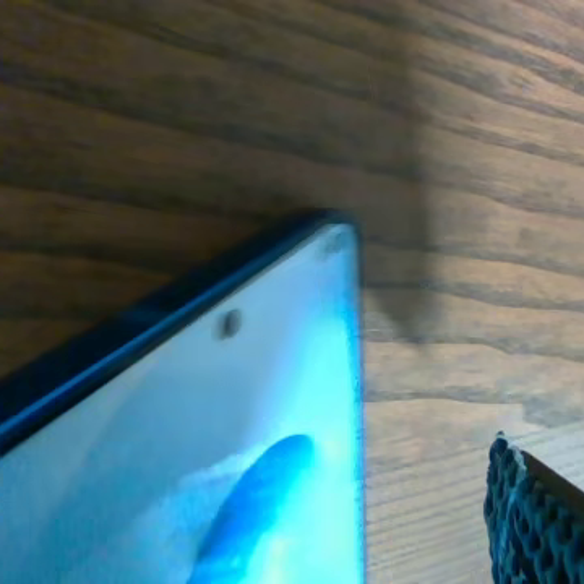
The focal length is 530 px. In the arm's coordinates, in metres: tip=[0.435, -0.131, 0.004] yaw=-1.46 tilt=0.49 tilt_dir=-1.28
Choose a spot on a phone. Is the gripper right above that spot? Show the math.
Phone: at (150, 463)
Where the gripper would land: (291, 448)
Gap right in the picture ≈ -0.026 m
Gap up in the picture ≈ 0.010 m (measured in the arm's xy plane; from this camera angle, the point appears below the landing spot)
Picture right, in the arm's axes = (cos(yaw), sin(yaw)) = (cos(-1.46), sin(-1.46)) = (0.111, -0.994)
Picture up, in the arm's axes = (-sin(yaw), cos(yaw)) = (0.994, 0.111)
Move = gap right × picture right + gap up × picture up = -0.026 × (0.111, -0.994) + 0.010 × (0.994, 0.111) = (0.007, 0.027) m
Target = tip + move = (0.435, -0.131) + (0.007, 0.027) = (0.442, -0.104) m
Distance to move = √(0.007² + 0.027²) = 0.028 m
Lined up (within 0.02 m)? 0.028 ≥ 0.02, so no
